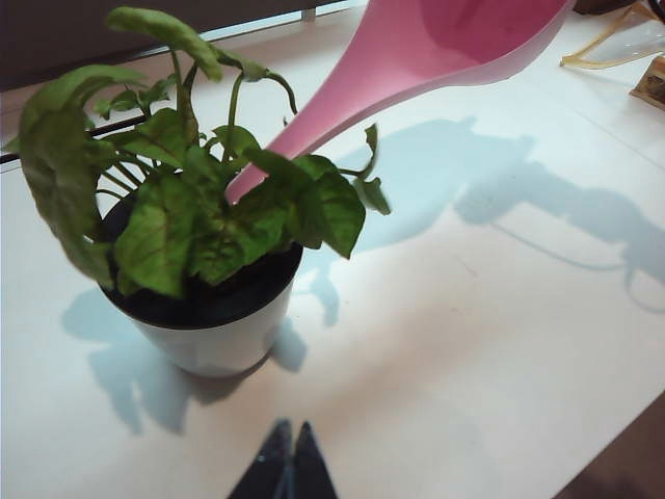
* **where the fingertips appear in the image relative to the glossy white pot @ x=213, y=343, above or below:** Below
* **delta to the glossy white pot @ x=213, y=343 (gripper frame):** Left by 74 millimeters; down by 119 millimeters; forward by 170 millimeters
